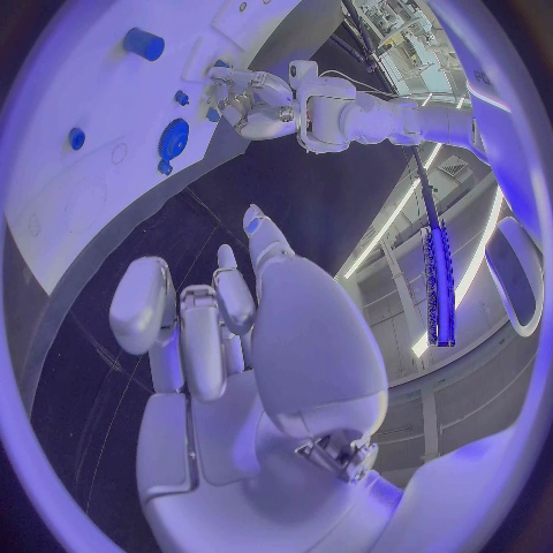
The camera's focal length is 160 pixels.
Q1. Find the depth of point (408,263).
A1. 2126 millimeters or so.

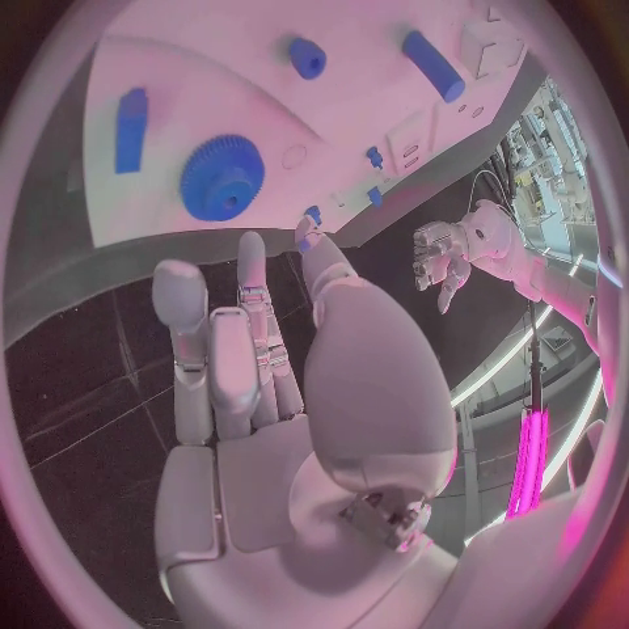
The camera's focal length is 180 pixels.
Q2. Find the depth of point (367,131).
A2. 131 millimeters or so.

